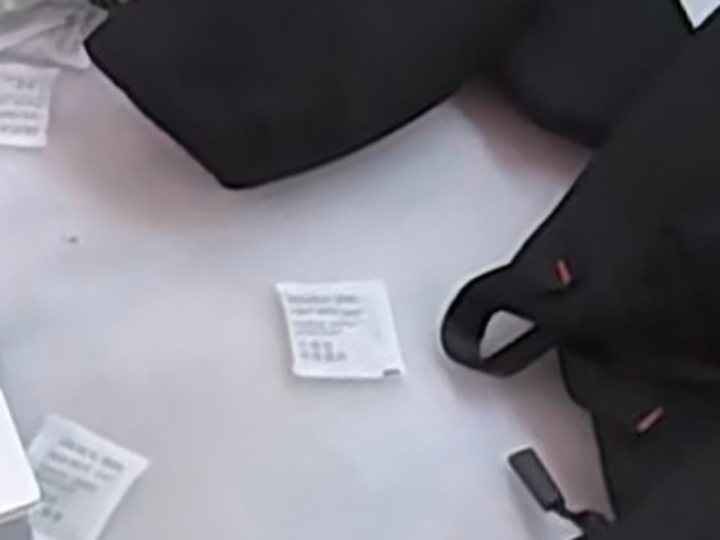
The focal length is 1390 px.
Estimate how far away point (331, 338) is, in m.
0.478
